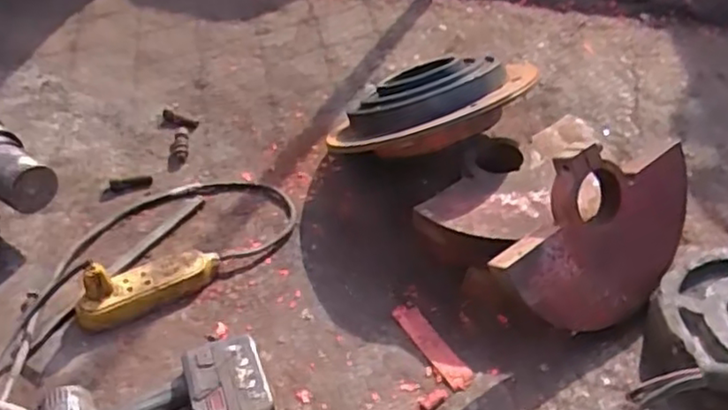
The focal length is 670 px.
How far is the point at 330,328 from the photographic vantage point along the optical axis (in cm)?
88.5

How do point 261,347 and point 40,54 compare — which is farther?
point 40,54

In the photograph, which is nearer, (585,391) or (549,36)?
(585,391)

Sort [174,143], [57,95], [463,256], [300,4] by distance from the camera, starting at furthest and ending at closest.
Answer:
[300,4], [57,95], [174,143], [463,256]

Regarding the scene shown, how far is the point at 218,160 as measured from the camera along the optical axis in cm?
112.7

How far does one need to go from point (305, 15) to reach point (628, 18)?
0.69 meters

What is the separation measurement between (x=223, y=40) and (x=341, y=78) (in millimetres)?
298

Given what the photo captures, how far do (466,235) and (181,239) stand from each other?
0.42 meters

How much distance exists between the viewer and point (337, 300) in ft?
3.00

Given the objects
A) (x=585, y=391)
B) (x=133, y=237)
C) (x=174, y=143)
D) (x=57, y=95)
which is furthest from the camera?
(x=57, y=95)

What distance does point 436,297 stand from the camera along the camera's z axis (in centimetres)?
90.2

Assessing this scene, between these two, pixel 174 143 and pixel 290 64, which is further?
pixel 290 64

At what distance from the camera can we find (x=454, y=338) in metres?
0.88

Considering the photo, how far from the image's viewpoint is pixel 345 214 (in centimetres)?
101.7

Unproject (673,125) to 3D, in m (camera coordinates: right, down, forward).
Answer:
(0.546, -0.140, 1.179)

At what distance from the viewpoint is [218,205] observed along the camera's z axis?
3.462 ft

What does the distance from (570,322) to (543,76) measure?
559 millimetres

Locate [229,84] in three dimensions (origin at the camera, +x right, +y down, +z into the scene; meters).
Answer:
(-0.260, -0.232, 1.287)

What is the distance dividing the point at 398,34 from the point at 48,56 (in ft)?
2.32

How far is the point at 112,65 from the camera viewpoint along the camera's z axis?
1.31m

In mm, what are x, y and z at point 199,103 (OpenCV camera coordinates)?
(-309, -190, 1252)

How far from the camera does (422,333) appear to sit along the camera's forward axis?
87.4cm

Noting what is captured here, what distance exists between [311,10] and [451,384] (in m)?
0.94
